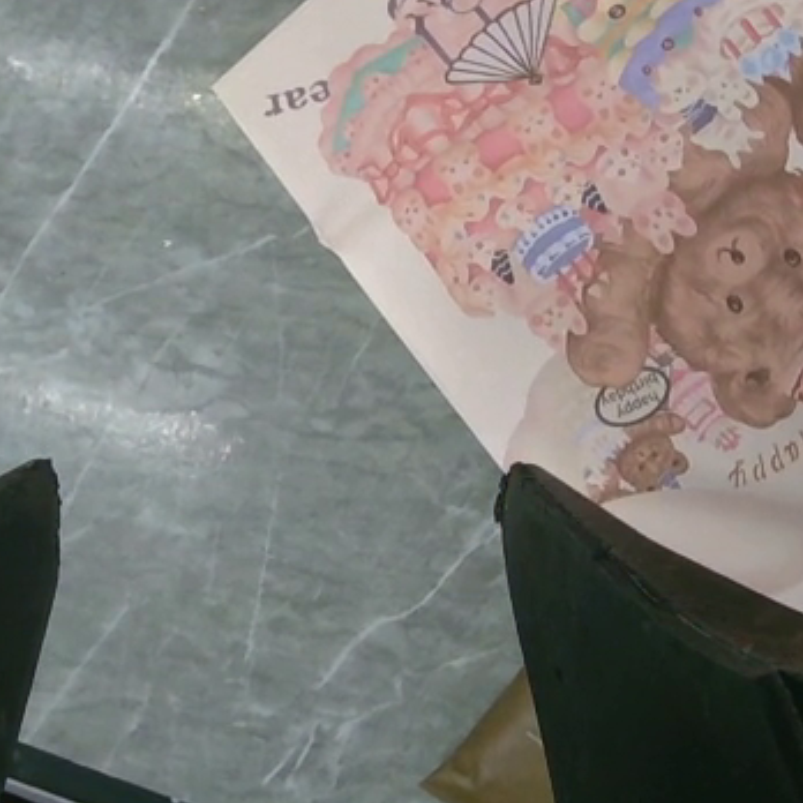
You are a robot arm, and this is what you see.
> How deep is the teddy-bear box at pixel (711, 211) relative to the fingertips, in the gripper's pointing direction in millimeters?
98 millimetres.
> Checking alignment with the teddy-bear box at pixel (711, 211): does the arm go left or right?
Right.
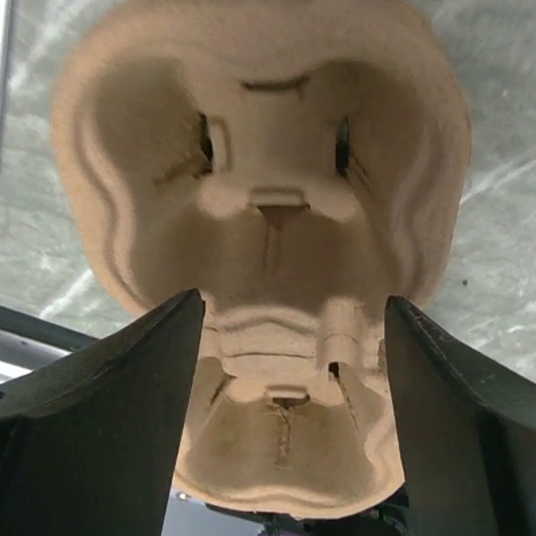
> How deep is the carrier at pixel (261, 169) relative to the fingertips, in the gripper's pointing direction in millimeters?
52 millimetres.
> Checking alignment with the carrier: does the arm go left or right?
Left.
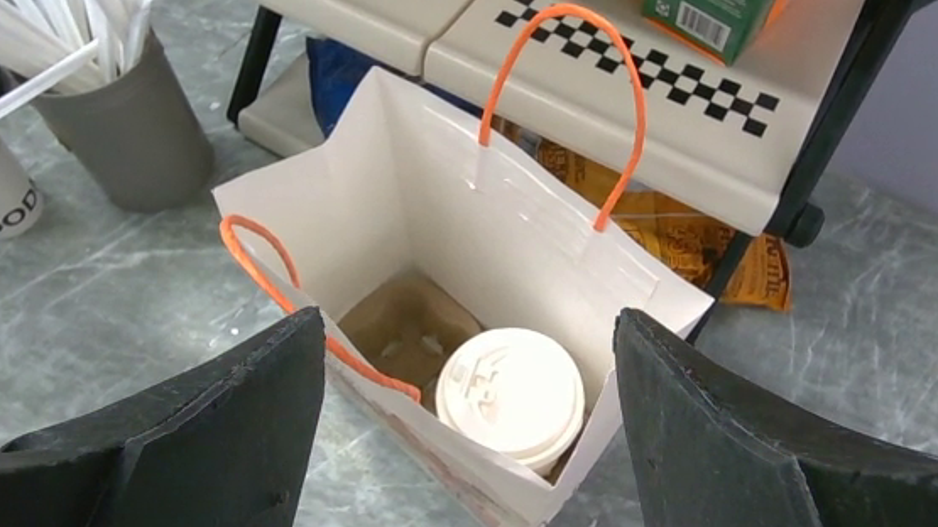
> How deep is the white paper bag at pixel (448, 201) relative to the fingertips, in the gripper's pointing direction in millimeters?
197 millimetres.
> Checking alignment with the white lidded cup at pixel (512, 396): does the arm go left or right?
Right.
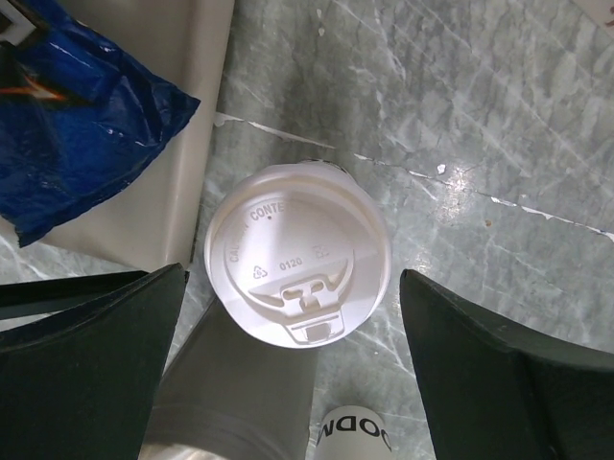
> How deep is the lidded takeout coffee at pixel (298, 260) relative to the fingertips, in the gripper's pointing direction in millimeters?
17 millimetres.
